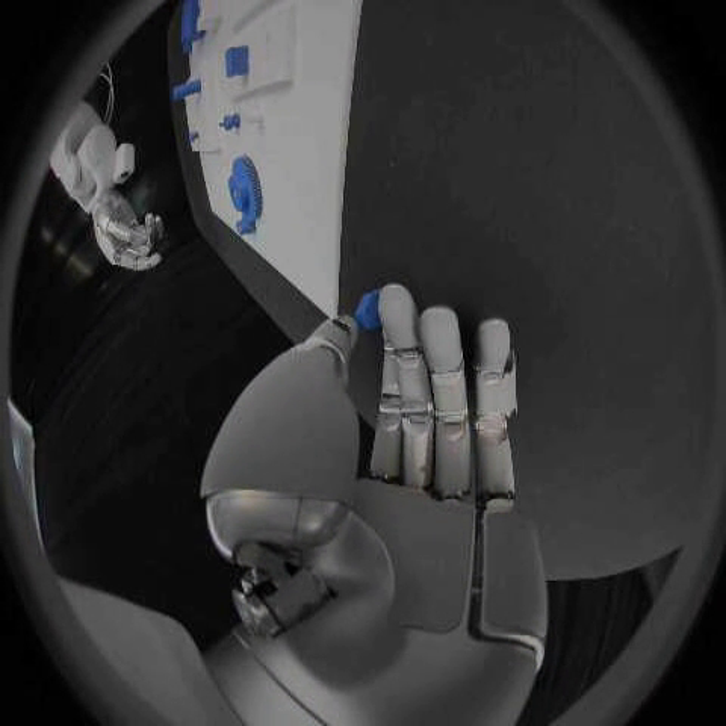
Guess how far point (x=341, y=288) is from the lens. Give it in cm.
18.1 cm
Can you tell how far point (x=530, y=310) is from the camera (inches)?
3.5 in
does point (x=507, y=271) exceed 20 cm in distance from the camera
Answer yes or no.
no
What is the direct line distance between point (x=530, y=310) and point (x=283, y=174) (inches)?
8.0 in
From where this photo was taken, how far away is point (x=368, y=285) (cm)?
15.8 cm
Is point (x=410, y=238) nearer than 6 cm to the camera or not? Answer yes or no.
no
